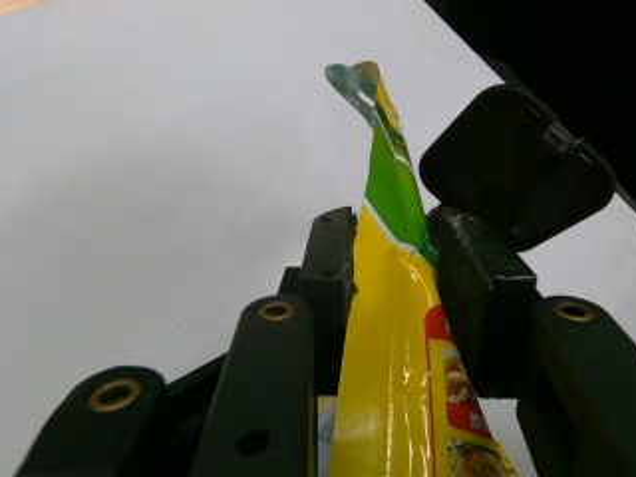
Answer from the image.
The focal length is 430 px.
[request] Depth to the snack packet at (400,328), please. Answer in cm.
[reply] 8.2 cm
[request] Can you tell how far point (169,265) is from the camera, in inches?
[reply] 10.4 in
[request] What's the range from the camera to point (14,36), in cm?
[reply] 29.1 cm
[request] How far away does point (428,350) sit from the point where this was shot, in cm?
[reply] 7.9 cm
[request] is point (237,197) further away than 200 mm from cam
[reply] Yes
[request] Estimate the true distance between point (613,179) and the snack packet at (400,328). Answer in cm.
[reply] 14.2 cm
